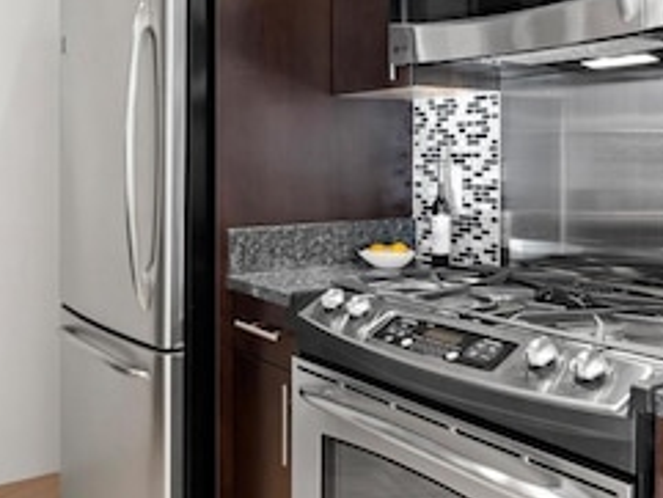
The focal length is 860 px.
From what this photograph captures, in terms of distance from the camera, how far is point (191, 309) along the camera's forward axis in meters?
2.34

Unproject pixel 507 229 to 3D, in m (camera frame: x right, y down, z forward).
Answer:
(0.49, -0.06, 2.49)

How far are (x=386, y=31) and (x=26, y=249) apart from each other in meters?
1.84

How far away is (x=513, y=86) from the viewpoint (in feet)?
7.97

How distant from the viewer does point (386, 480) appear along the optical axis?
179cm

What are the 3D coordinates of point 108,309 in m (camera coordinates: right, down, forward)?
(-0.66, 0.17, 2.52)

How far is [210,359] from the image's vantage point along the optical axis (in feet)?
7.77

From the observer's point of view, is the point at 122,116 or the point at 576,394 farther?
the point at 122,116

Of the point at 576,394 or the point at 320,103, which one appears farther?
the point at 320,103

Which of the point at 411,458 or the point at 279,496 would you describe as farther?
the point at 279,496

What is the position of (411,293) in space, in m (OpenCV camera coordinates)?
(0.18, 0.09, 1.99)

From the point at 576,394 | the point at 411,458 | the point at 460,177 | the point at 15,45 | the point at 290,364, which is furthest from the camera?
the point at 15,45

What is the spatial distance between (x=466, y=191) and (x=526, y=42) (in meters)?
0.81

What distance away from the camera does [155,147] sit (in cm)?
226

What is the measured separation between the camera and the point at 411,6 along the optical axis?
2.14 metres

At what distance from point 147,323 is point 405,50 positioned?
1.00 m

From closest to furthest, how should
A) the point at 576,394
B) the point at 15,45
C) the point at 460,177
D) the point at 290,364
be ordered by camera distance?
the point at 576,394 → the point at 290,364 → the point at 460,177 → the point at 15,45

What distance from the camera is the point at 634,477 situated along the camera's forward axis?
1.33 m

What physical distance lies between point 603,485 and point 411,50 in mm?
1173

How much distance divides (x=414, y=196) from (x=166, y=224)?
0.88 meters

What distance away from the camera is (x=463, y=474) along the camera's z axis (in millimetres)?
1560

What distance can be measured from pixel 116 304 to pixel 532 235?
1.19 metres

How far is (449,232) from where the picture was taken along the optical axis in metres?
2.60
